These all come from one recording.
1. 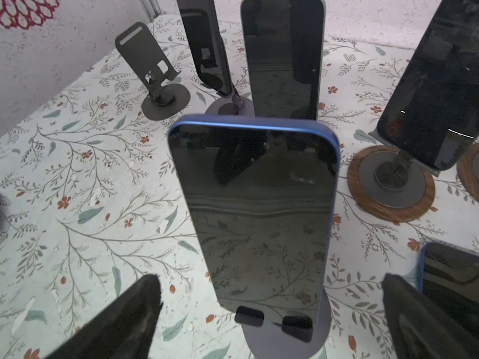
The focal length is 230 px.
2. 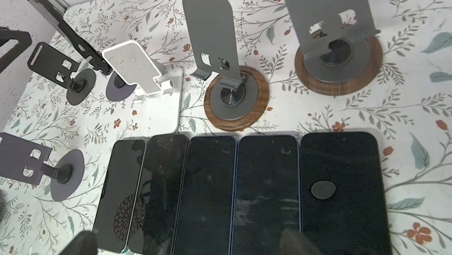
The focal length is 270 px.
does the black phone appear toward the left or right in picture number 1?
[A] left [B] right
B
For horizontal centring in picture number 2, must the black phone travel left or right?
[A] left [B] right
B
